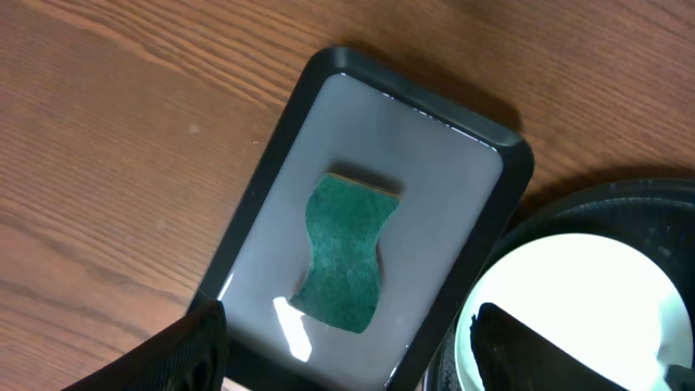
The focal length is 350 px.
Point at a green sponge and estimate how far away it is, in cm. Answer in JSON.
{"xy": [351, 207], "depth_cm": 27.6}
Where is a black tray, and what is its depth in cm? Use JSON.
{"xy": [637, 212], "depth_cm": 29.2}
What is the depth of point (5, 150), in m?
0.319
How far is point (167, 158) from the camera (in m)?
0.313
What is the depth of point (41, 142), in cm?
31.8
